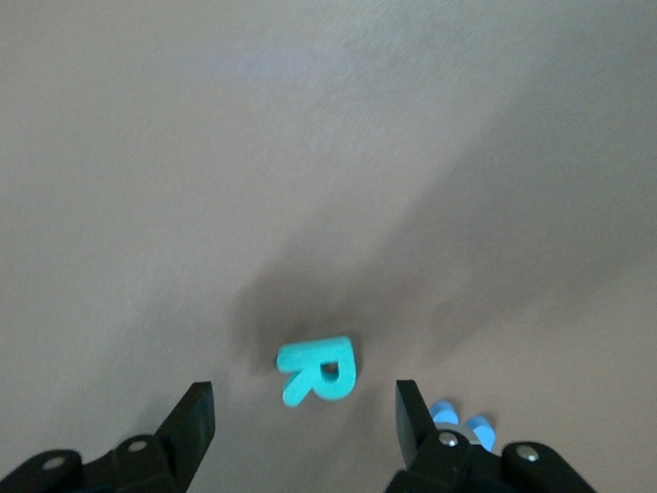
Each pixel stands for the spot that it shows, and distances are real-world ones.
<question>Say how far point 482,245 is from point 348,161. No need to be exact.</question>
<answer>The straight-line distance between point 482,245 and point 348,161 is 3 inches.</answer>
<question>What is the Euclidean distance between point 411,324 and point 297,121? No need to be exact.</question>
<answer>A straight line from point 411,324 to point 297,121 would be 4 inches long.</answer>
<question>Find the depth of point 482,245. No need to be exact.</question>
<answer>Judging by eye, point 482,245 is 7 inches from the camera.</answer>
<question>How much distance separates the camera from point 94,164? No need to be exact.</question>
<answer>Looking through the camera, point 94,164 is about 7 inches away.</answer>
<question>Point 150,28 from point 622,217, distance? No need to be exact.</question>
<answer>Taking depth into account, point 150,28 and point 622,217 are 9 inches apart.</answer>
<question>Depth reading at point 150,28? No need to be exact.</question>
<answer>From the lens, point 150,28 is about 6 inches away.</answer>
